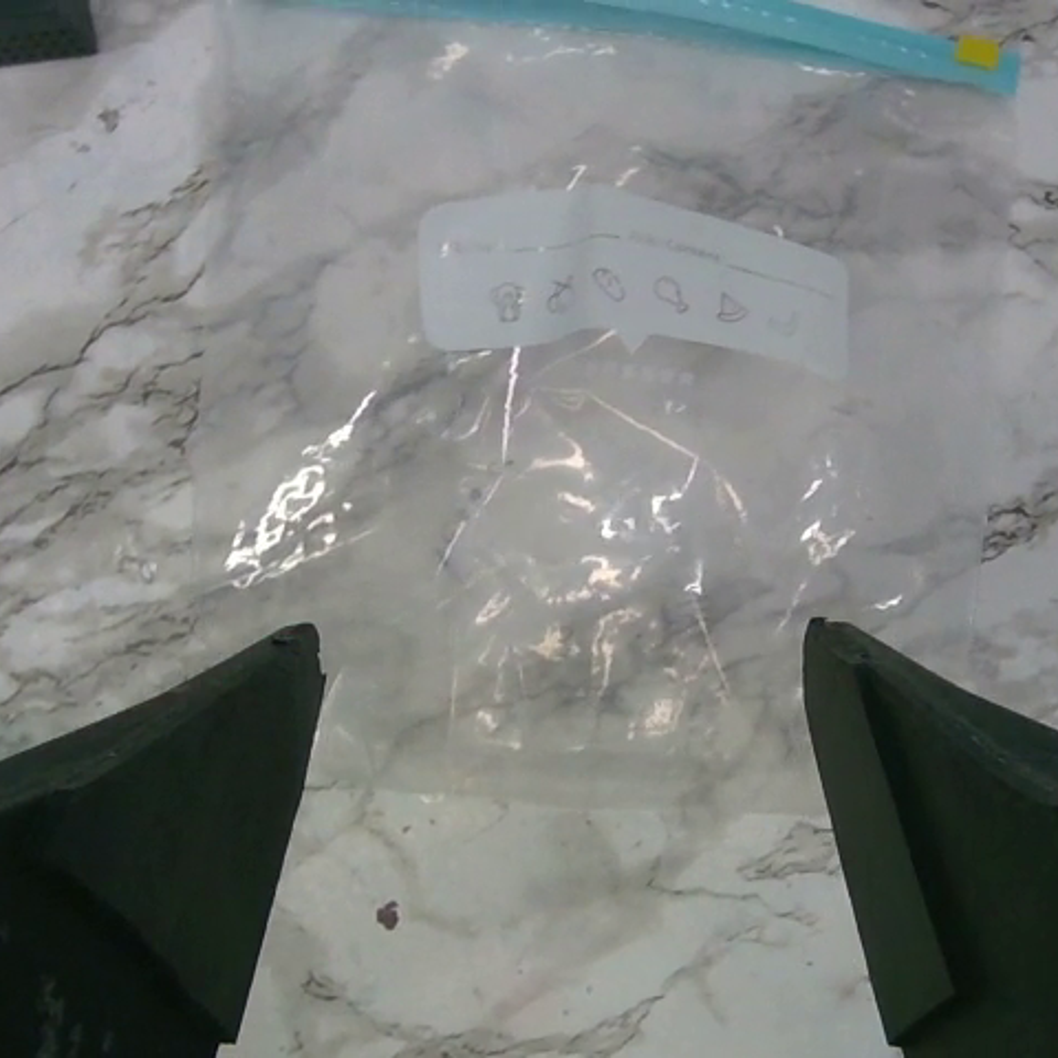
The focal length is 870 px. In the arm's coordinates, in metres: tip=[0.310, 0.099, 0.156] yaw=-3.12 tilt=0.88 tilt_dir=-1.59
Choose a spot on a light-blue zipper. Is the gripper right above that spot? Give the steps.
Light-blue zipper: at (898, 45)
Going straight down, the gripper lands at: (562, 600)
Gap right in the image ≈ 0.115 m
Gap up in the image ≈ 0.187 m
Image right, in the arm's axes = (cos(yaw), sin(yaw)) = (cos(-3.12), sin(-3.12)) = (-1.000, -0.022)
Image up, in the arm's axes = (-sin(yaw), cos(yaw)) = (0.022, -1.000)
Move = gap right × image right + gap up × image up = 0.115 × (-1.000, -0.022) + 0.187 × (0.022, -1.000) = (-0.111, -0.190) m
Goal = tip + move = (0.310, 0.099) + (-0.111, -0.190) = (0.199, -0.091) m
Length of the move = √((-0.111)² + (-0.190)²) = 0.220 m
Lined up (within 0.02 m)? 0.220 ≥ 0.02, so no
